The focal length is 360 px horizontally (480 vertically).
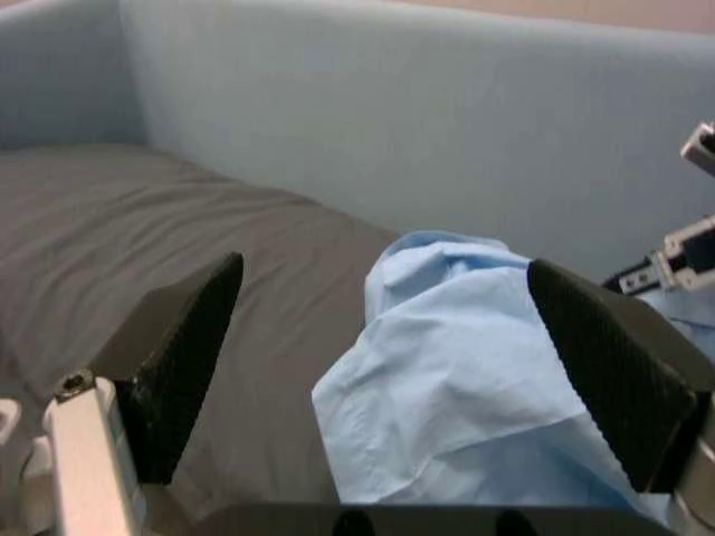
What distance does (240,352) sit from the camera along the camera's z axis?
16.25 inches

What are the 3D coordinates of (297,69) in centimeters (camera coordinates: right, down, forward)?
(-13.2, -34.7, 83.3)

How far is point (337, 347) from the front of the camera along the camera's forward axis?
0.43 m

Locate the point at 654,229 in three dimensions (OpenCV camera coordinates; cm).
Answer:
(52.8, -5.4, 63.4)

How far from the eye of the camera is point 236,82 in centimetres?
90.1

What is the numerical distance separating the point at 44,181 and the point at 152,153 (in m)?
0.31

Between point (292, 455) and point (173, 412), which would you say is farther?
point (292, 455)

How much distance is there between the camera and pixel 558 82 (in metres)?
0.66

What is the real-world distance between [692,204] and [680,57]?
7.19 inches

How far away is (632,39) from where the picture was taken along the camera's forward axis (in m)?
0.61

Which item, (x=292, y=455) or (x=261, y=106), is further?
(x=261, y=106)

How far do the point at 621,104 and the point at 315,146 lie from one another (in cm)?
60.7

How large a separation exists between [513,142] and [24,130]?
3.745 ft

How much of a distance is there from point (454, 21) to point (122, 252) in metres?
0.66

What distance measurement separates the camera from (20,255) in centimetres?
50.1

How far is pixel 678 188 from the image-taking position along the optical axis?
0.61 m

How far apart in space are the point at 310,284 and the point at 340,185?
1.258ft

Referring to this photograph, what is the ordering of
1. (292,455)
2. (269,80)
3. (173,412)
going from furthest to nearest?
1. (269,80)
2. (292,455)
3. (173,412)

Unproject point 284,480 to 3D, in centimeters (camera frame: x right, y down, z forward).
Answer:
(-6.4, 14.1, 32.4)

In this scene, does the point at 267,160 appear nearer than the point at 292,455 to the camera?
No

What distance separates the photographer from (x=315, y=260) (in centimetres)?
56.7

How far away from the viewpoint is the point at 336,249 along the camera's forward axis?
616 millimetres

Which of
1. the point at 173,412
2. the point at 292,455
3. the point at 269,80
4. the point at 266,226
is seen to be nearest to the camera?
the point at 173,412
